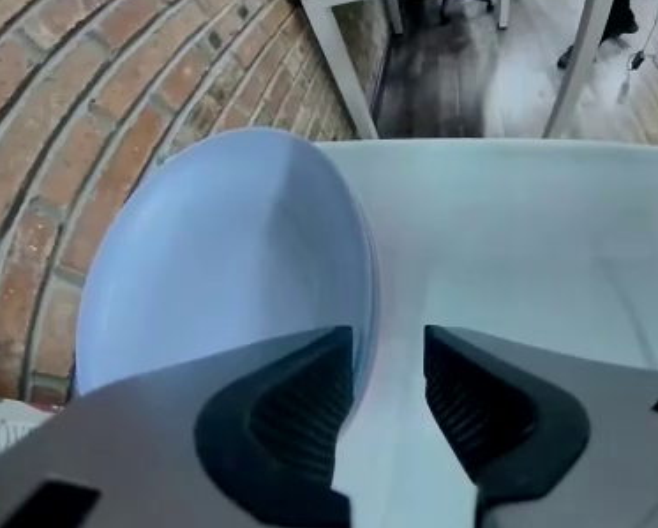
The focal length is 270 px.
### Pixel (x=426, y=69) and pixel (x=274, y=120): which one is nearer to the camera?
pixel (x=274, y=120)

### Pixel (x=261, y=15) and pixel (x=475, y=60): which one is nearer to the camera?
pixel (x=261, y=15)

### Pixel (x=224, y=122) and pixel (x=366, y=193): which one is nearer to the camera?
pixel (x=366, y=193)

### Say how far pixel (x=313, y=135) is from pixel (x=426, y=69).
45.0 inches

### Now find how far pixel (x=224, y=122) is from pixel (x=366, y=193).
16.3 inches

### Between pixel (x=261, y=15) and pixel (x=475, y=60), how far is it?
57.0 inches

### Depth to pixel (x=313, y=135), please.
30.2 inches

